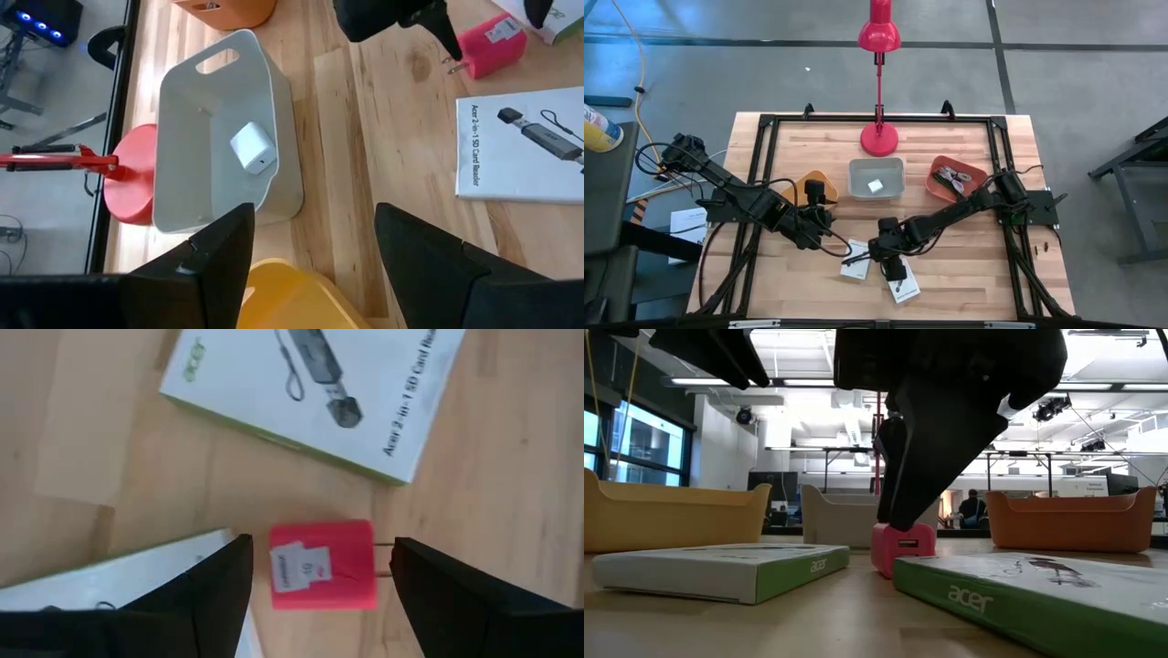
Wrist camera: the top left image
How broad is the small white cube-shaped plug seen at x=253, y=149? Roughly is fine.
approx. 51 mm
